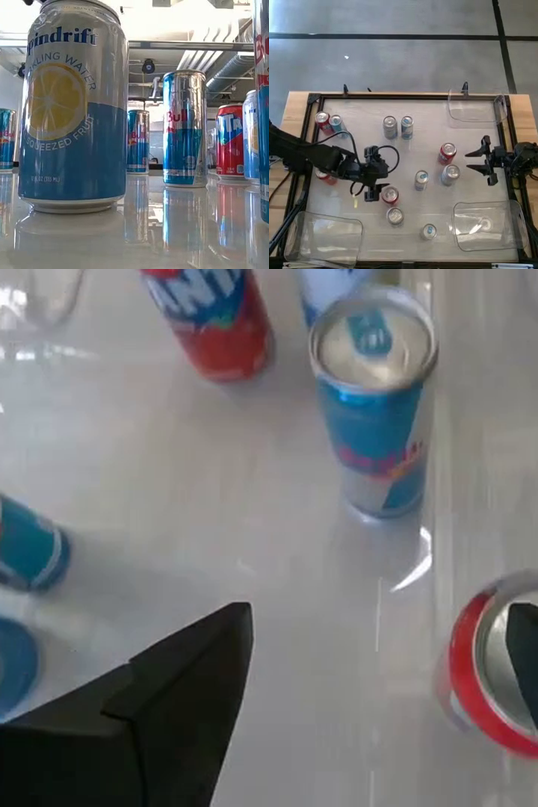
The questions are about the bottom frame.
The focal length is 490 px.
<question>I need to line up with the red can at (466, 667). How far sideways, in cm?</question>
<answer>Right 3.2 cm</answer>
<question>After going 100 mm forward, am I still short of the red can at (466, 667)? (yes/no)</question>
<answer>No</answer>
